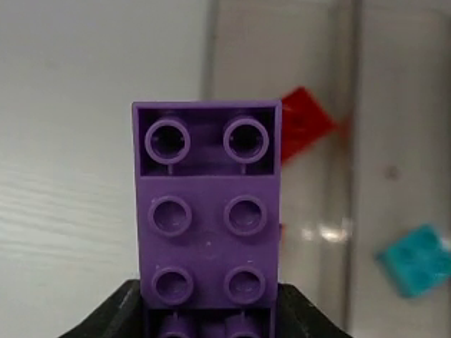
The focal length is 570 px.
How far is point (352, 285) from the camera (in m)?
0.333
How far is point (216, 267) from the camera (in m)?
0.129
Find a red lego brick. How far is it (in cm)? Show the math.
Location: (307, 123)
Endpoints: (282, 105), (309, 145)
Apparent size = √((309 - 282)² + (145 - 105)²) = 48 px
True size ≈ 2.8 cm
Distance from the camera = focal length × true size / apparent size = 570 × 2.8 / 48 = 33.2 cm
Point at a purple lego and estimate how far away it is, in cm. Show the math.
Location: (205, 156)
Endpoints: (138, 234), (279, 234)
Apparent size = 279 - 138 = 141 px
True size ≈ 3.2 cm
Distance from the camera = focal length × true size / apparent size = 570 × 3.2 / 141 = 12.9 cm
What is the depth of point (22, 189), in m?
0.340
